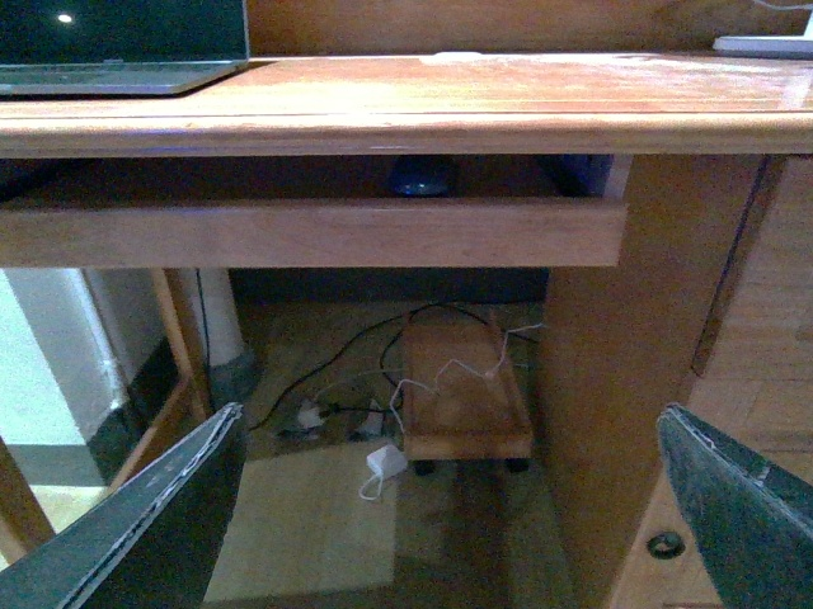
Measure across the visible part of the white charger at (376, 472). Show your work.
Actual size: about 11.4 cm
Opposite edges: (358, 492), (398, 450)
Apparent size = sqrt((398 - 358)^2 + (492 - 450)^2) = 58 px
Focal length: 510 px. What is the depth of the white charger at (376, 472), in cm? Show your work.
Distance from the camera = focal length * actual size / apparent size = 510 * 11.4 / 58 = 100.2 cm
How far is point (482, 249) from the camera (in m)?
0.368
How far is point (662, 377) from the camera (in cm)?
51.9
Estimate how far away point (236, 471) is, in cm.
9.6
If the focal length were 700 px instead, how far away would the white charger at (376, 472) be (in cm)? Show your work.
Distance from the camera = focal length * actual size / apparent size = 700 * 11.4 / 58 = 137.6 cm
